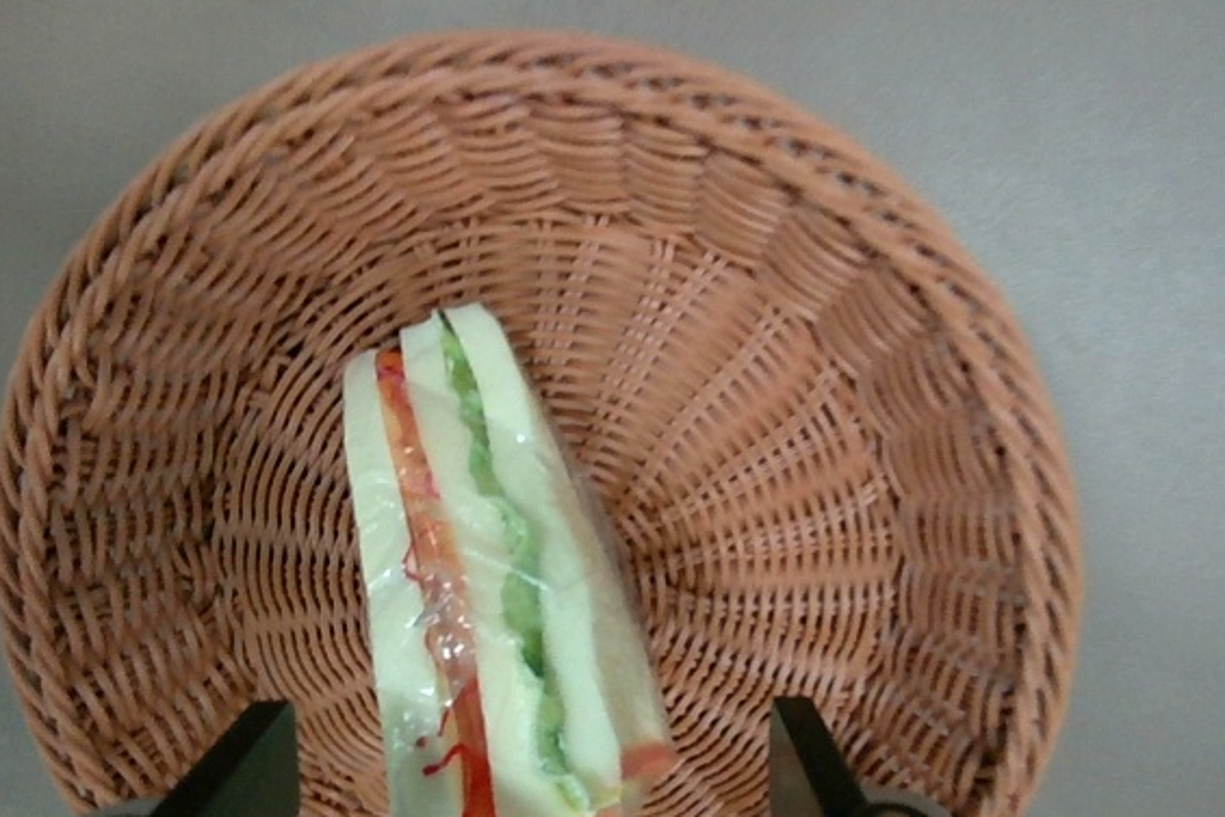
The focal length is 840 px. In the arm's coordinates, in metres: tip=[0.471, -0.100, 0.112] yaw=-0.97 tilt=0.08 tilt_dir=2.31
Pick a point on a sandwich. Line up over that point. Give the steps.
Sandwich: at (493, 640)
Going straight down, the gripper lands at: (590, 659)
Offset right in the image ≈ -0.022 m
Offset up in the image ≈ 0.004 m
Image right, in the arm's axes = (cos(yaw), sin(yaw)) = (cos(-0.97), sin(-0.97)) = (0.565, -0.825)
Image up, in the arm's axes = (-sin(yaw), cos(yaw)) = (0.825, 0.565)
Move = offset right × image right + offset up × image up = -0.022 × (0.565, -0.825) + 0.004 × (0.825, 0.565) = (-0.009, 0.020) m
New position = tip + move = (0.471, -0.100) + (-0.009, 0.020) = (0.462, -0.080) m
Length of the move = √((-0.009)² + 0.020²) = 0.022 m
Already lined up (within 0.02 m)? 0.022 ≥ 0.02, so no
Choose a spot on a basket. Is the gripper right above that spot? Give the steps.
Basket: at (848, 404)
Going straight down, the gripper lands at: (590, 659)
Offset right in the image ≈ 0.066 m
Offset up in the image ≈ 0.045 m
Image right, in the arm's axes = (cos(yaw), sin(yaw)) = (cos(-0.97), sin(-0.97)) = (0.565, -0.825)
Image up, in the arm's axes = (-sin(yaw), cos(yaw)) = (0.825, 0.565)
Move = offset right × image right + offset up × image up = 0.066 × (0.565, -0.825) + 0.045 × (0.825, 0.565) = (0.074, -0.029) m
New position = tip + move = (0.471, -0.100) + (0.074, -0.029) = (0.545, -0.129) m
Length of the move = √(0.074² + (-0.029)²) = 0.079 m
Lined up (within 0.02 m)? 0.079 ≥ 0.02, so no
